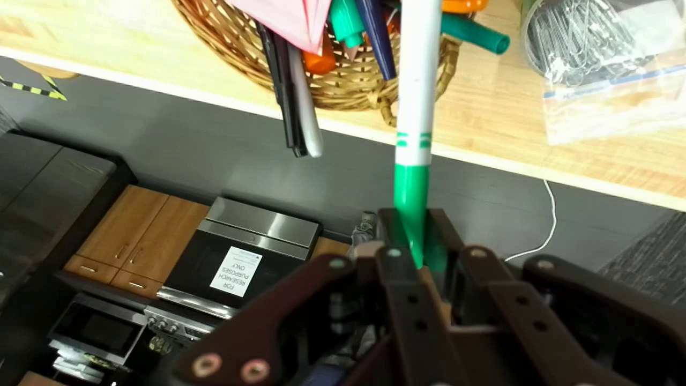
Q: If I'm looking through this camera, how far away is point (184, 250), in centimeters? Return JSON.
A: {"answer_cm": 241.9}
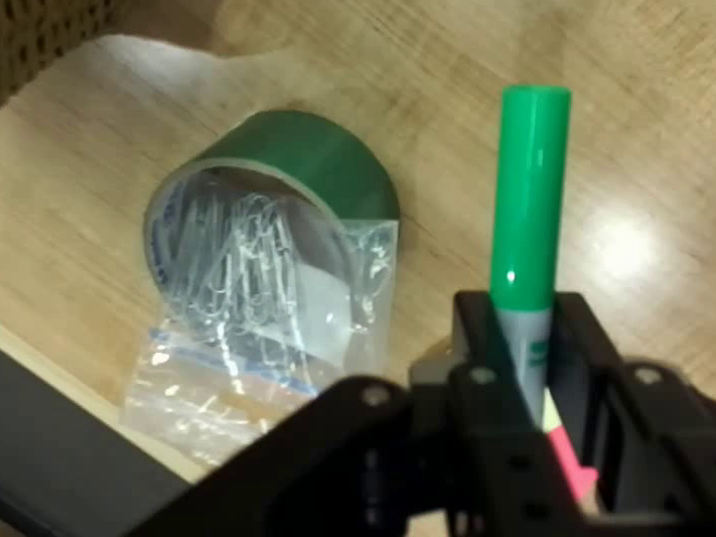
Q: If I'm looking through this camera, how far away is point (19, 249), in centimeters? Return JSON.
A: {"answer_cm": 35.5}
